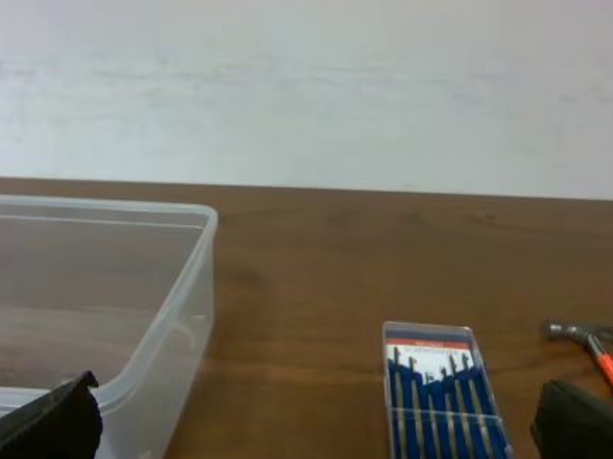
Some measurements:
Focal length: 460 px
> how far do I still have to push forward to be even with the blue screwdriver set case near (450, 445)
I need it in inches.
5.0 inches
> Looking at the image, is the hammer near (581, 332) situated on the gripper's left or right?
right
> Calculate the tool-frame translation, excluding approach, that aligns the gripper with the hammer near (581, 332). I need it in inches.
right 8.3 inches, down 5.4 inches
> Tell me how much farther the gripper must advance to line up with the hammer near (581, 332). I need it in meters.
0.232 meters
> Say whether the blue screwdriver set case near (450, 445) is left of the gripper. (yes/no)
no
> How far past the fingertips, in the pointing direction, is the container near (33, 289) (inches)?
9.9 inches
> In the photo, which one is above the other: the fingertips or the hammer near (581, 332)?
the hammer near (581, 332)
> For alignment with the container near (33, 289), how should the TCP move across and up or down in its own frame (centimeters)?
left 23.0 centimeters, down 11.1 centimeters
